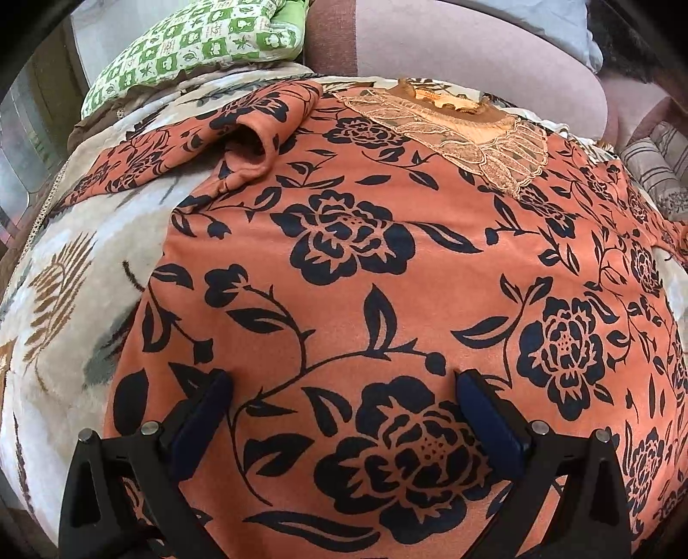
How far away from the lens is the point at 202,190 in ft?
0.505

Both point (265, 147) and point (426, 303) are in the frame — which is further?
point (265, 147)

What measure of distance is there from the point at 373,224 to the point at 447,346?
0.078m

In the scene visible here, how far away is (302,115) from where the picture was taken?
18.0cm

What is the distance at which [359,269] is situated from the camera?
5.09 inches

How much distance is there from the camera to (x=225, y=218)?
0.143 m

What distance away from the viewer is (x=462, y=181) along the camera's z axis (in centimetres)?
17.4

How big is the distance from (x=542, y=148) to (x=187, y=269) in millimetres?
392

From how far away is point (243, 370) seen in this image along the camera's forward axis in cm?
10.3

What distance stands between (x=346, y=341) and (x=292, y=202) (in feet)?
0.306

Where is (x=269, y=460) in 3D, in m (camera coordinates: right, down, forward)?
(-0.028, 0.064, 0.085)

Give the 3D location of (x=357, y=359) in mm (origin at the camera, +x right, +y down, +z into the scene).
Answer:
(6, 26, 107)

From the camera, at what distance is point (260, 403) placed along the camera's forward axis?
97mm

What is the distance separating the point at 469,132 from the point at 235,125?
232 mm

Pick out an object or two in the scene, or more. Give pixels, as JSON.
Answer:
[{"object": "blanket", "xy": [65, 301]}, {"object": "pillow", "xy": [194, 43]}]

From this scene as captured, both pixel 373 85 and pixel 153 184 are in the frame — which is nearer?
pixel 153 184

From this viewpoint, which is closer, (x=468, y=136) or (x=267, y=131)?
(x=267, y=131)

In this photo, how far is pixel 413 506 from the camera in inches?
2.97
